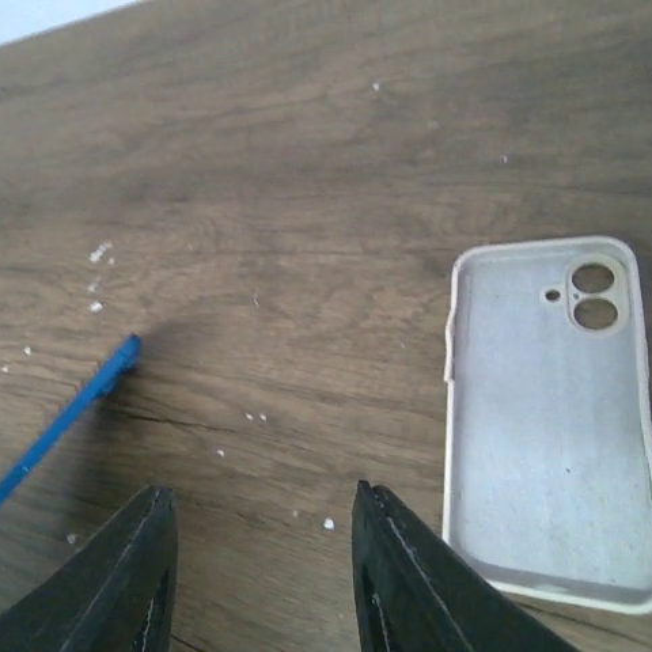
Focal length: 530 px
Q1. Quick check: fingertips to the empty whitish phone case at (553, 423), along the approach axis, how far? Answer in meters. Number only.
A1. 0.113

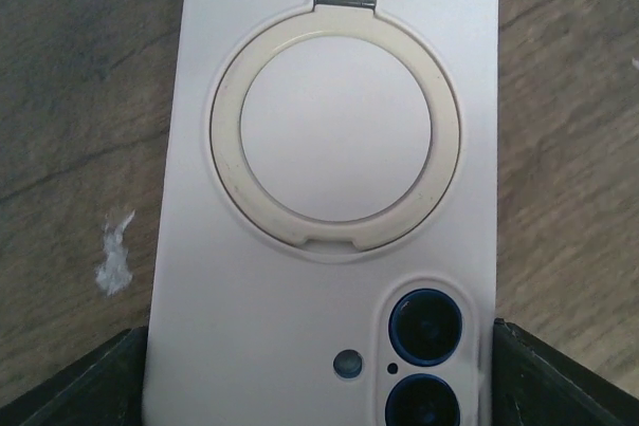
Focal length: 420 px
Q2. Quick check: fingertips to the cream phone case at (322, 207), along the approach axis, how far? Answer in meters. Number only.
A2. 0.010

